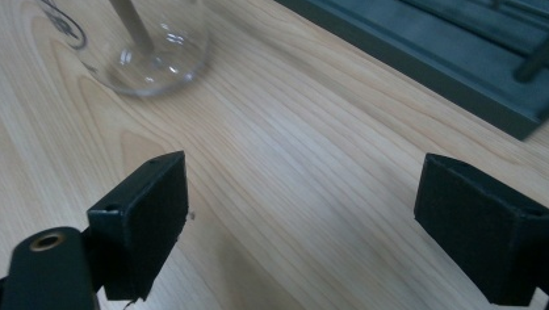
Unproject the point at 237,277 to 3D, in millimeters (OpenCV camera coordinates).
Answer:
(-15, 48, 112)

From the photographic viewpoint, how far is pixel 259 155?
14.2 centimetres

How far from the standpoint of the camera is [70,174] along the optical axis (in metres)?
0.14

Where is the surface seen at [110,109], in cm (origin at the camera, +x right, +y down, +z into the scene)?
(-9.3, -2.6, 16.1)

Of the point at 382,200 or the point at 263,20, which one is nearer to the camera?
the point at 382,200

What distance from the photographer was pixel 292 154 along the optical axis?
14.1 centimetres

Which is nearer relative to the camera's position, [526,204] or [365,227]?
[526,204]

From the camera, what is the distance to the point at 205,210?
0.13m

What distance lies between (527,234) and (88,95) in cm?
20.2

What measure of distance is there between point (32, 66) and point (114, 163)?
10.8cm

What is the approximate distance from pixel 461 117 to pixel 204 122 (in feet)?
0.45

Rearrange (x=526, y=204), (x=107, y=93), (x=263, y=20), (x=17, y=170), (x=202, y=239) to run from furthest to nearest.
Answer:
(x=263, y=20) → (x=107, y=93) → (x=17, y=170) → (x=202, y=239) → (x=526, y=204)

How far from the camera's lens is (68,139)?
15.0 cm

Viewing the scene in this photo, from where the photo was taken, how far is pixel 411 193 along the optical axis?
12.8 centimetres

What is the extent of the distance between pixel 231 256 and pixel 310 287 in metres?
0.03

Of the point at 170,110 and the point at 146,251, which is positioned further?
the point at 170,110

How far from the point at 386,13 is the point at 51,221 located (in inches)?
8.23

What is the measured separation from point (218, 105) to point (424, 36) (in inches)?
4.85

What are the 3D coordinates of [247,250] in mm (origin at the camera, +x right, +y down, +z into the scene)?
(-11, 39, 117)

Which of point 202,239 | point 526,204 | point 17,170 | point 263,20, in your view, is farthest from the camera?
point 263,20

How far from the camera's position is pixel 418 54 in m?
0.16

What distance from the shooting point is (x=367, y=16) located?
0.578 feet

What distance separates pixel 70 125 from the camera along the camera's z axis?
156mm
